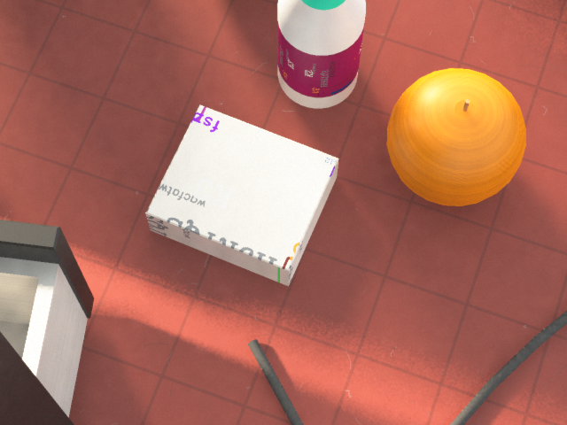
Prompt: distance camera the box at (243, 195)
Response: approximately 69.4 centimeters

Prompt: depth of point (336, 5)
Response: approximately 65.5 centimeters

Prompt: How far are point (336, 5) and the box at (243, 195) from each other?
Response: approximately 12.0 centimeters

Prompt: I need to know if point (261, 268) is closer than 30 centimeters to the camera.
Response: no

